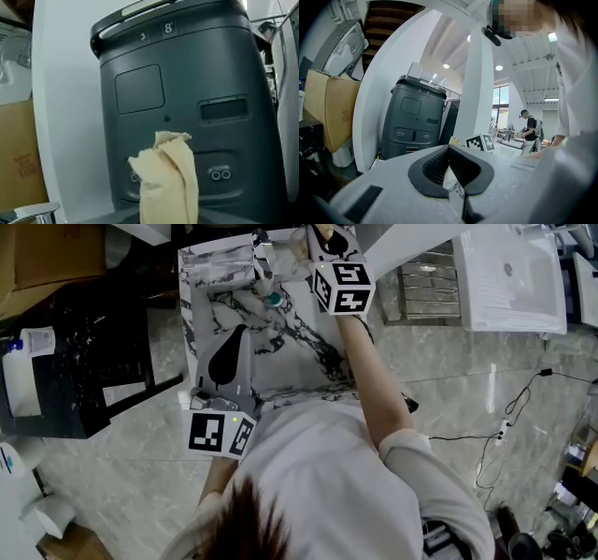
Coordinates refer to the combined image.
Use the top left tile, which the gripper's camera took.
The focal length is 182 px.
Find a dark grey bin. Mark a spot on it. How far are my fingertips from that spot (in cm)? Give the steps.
Where the fingertips would meet: pixel (155, 205), depth ≈ 10.7 cm
Dark grey bin: pixel (186, 111), depth ≈ 46.3 cm
Ahead = object depth - fingertip depth = 46.3 - 10.7 = 35.6 cm
Right of the fingertips ≈ 5.7 cm
Down from the fingertips ≈ -7.3 cm
Total distance = √(ahead² + right² + down²) = √(35.6² + 5.7² + (-7.3)²) = 36.8 cm
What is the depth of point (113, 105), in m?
0.555
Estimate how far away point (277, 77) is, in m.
0.744
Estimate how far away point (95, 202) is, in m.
0.701
